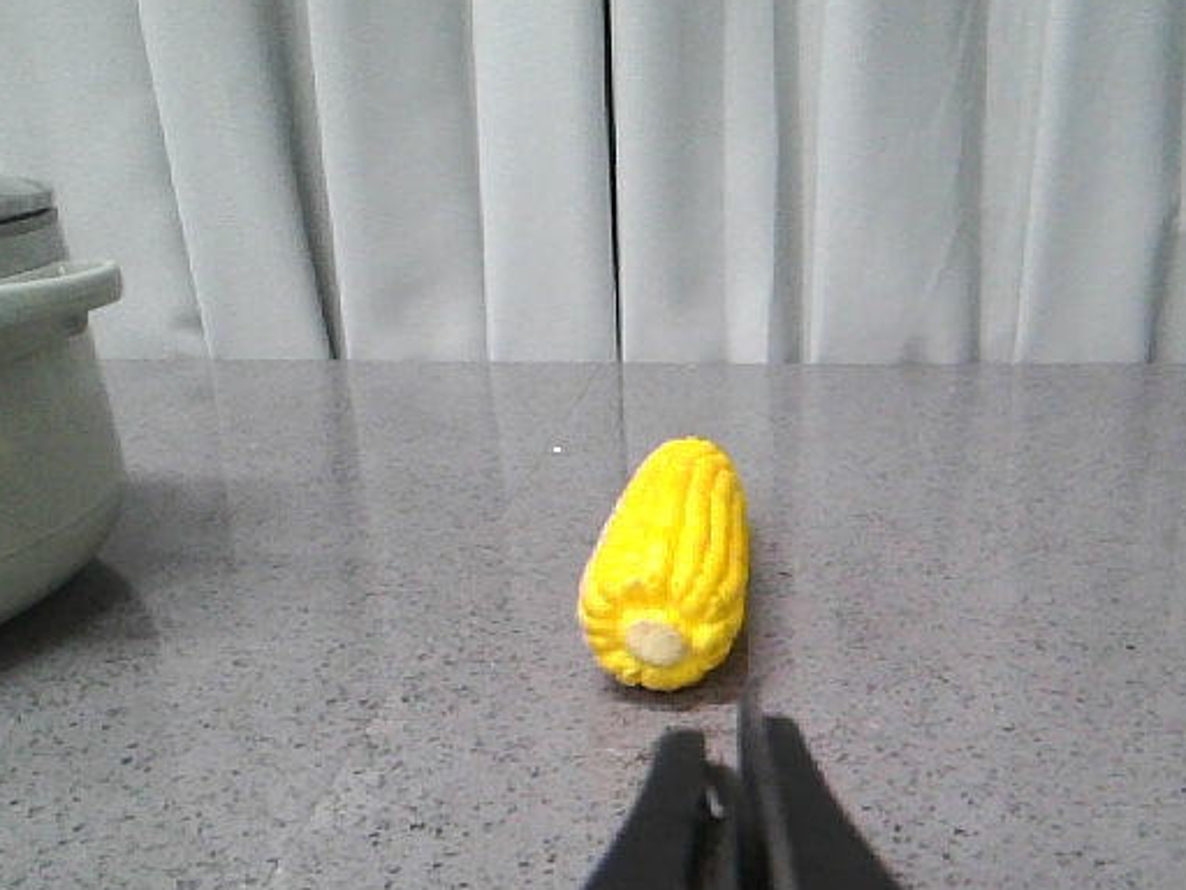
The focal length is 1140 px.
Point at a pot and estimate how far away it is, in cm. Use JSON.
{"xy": [52, 473], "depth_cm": 38.2}
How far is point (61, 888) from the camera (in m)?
0.273
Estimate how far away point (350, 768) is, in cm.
31.8
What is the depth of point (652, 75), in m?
0.715
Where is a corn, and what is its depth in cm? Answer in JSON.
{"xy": [663, 582], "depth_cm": 33.7}
